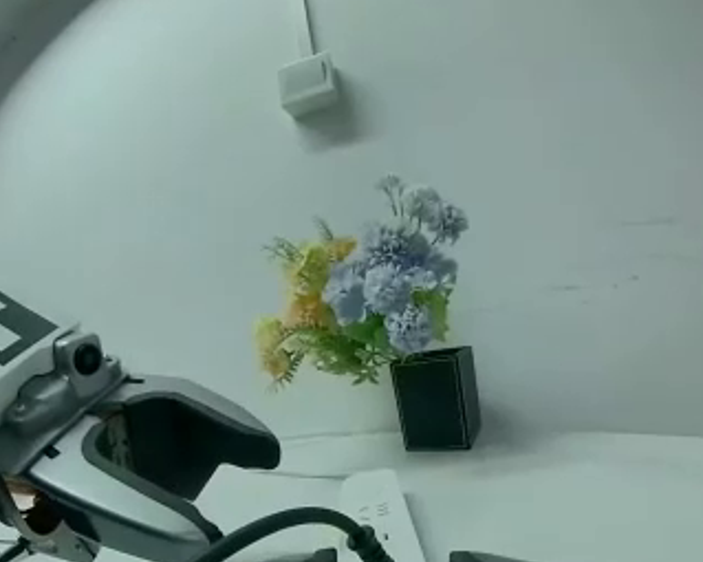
Which is farther out, the spot at pixel (333, 318) or the spot at pixel (554, 91)? Format: JSON
Answer: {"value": "spot at pixel (554, 91)"}
Is the spot at pixel (556, 217) farther from the camera than the spot at pixel (303, 201), or is it the other way around? Format: JSON
Answer: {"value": "spot at pixel (303, 201)"}
The spot at pixel (203, 175) and the spot at pixel (89, 395): which one is nearer to the camera? Format: JSON
Answer: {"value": "spot at pixel (89, 395)"}
How far does the spot at pixel (554, 91) sit from the spot at pixel (245, 241)? In inches, please. Format: JSON
Answer: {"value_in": 22.6}
Distance of the spot at pixel (245, 241) from the lens? In inches, please. Format: JSON
Answer: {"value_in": 23.9}
Using depth, how far is the spot at pixel (556, 217) from the spot at pixel (89, 395)? In inches, please. Format: JSON
Answer: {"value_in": 22.7}
